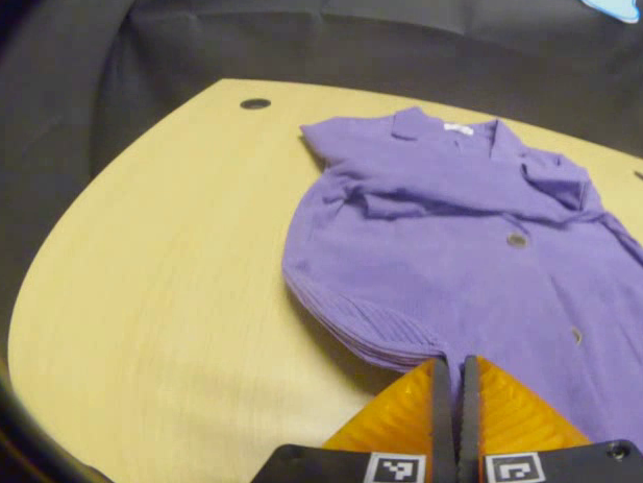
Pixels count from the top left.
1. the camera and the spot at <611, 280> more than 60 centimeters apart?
Nope.
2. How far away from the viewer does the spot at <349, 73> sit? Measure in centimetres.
Roughly 66.5 centimeters from the viewpoint.
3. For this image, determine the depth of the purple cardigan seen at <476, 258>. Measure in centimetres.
That's 29.5 centimeters.
